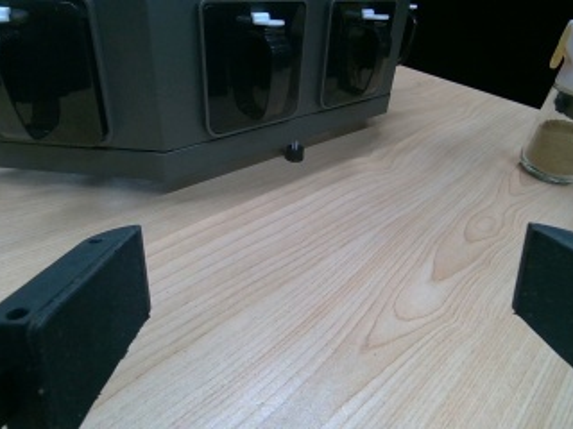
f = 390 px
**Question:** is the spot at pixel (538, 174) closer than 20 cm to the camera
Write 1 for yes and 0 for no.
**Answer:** 0

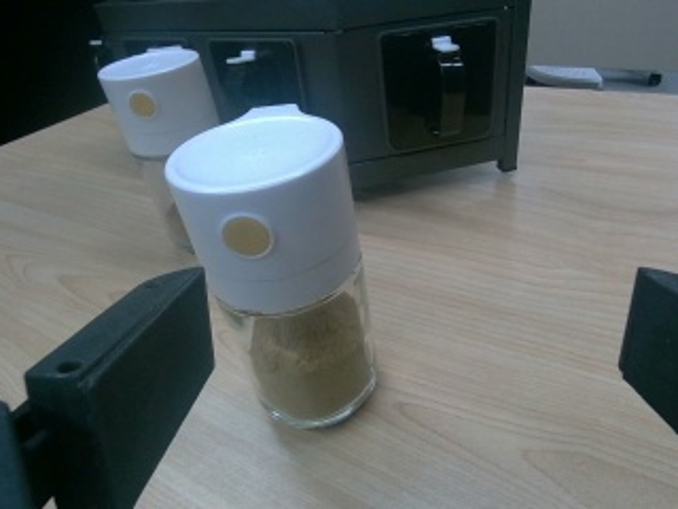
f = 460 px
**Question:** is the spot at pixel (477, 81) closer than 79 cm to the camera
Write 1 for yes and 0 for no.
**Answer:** 1

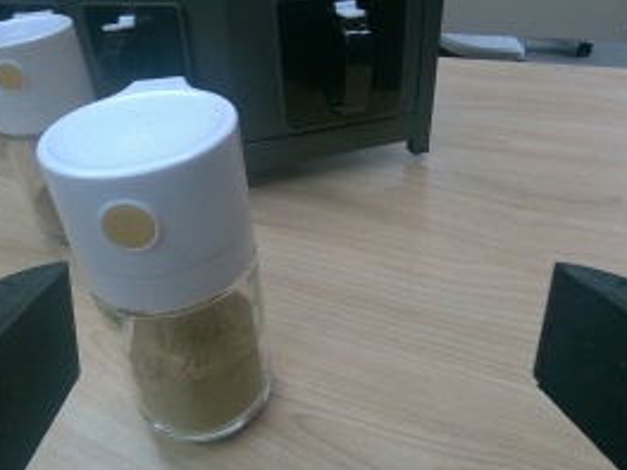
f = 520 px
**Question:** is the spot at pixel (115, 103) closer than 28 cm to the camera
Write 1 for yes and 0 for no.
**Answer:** 1

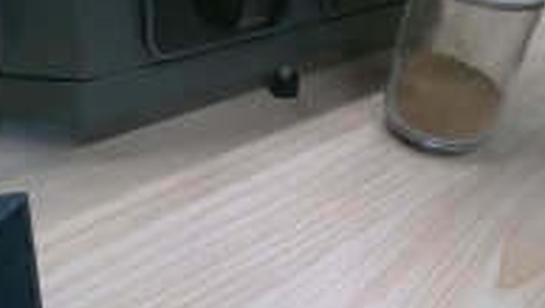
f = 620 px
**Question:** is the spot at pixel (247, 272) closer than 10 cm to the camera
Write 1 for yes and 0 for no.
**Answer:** 0

